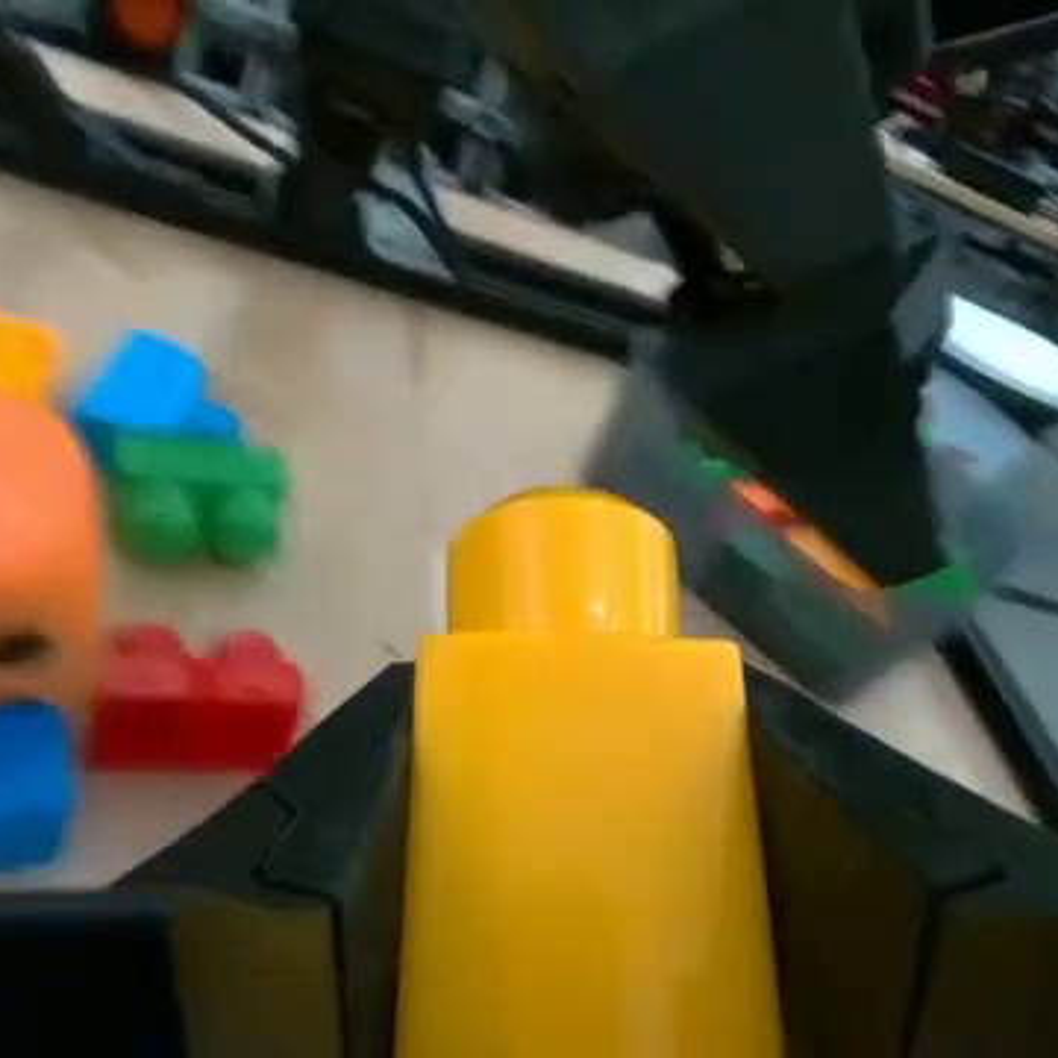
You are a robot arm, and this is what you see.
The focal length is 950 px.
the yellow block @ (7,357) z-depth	36.7 centimeters
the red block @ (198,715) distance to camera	28.3 centimeters
